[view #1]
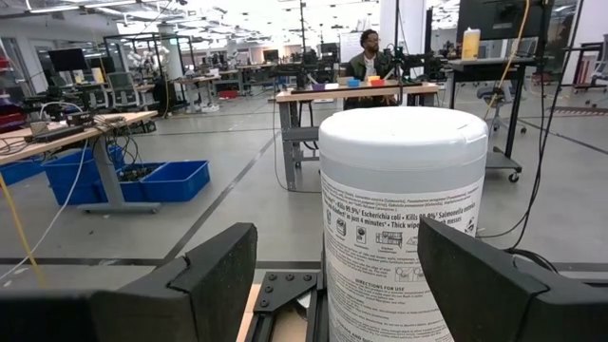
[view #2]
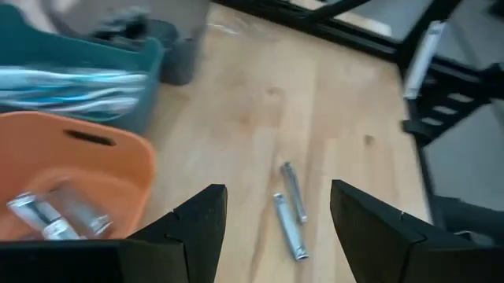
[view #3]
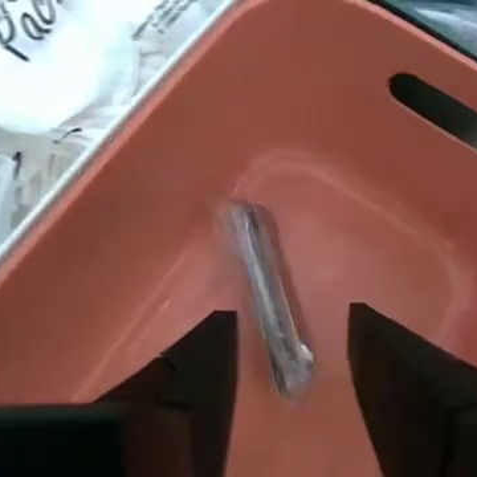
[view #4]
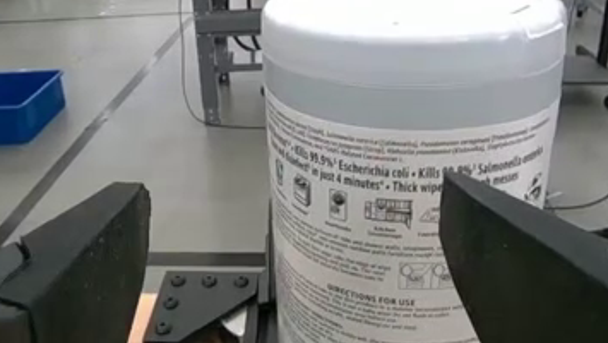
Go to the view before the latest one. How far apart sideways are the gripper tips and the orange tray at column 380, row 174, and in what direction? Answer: 0.045m to the right
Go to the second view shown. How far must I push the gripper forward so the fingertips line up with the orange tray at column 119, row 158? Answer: around 0.140m
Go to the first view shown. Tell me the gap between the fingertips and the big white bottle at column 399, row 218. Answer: around 0.075m
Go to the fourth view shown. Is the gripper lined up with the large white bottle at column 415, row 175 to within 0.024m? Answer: nope
